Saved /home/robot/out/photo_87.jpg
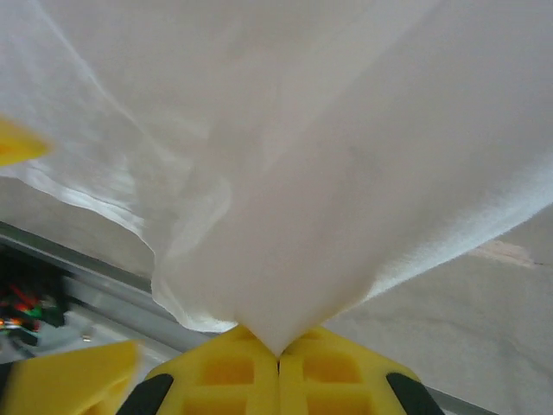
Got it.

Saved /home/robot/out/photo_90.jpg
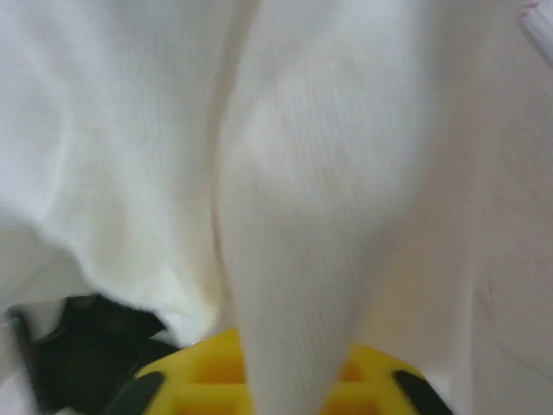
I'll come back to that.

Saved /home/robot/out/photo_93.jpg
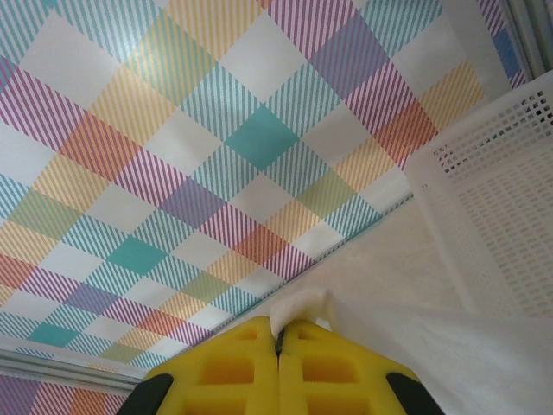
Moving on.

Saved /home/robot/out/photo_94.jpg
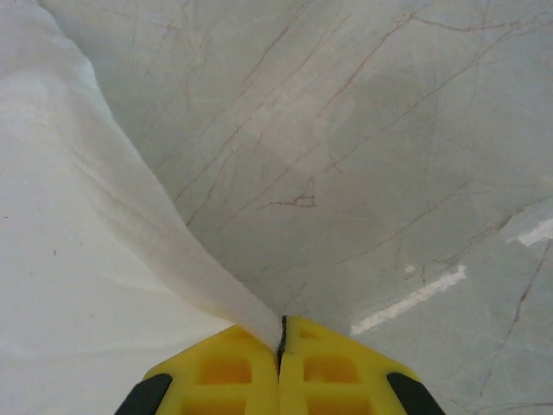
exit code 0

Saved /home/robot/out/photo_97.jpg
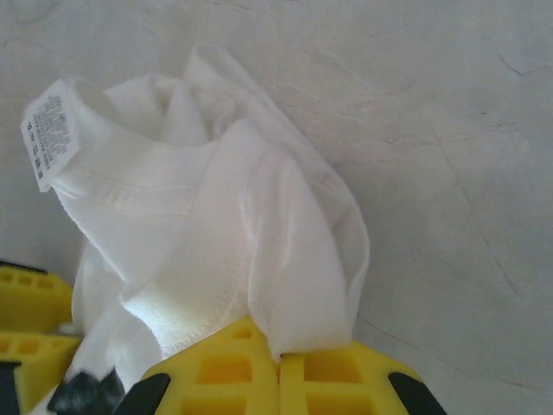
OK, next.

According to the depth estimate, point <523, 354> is 4.4in from the camera.
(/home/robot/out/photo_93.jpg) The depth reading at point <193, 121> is 19.8in.
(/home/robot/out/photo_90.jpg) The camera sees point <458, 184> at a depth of 10.8in.
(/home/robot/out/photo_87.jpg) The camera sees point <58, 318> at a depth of 13.1in.
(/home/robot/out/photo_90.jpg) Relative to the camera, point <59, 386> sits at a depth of 5.7in.
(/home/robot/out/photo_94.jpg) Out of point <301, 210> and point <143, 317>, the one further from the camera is point <143, 317>.
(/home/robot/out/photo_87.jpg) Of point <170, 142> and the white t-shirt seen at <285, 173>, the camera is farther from point <170, 142>.
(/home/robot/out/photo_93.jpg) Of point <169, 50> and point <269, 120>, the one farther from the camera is point <269, 120>.
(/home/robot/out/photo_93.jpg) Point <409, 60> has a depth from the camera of 19.5in.
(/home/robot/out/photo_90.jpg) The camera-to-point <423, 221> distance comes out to 9.9in.
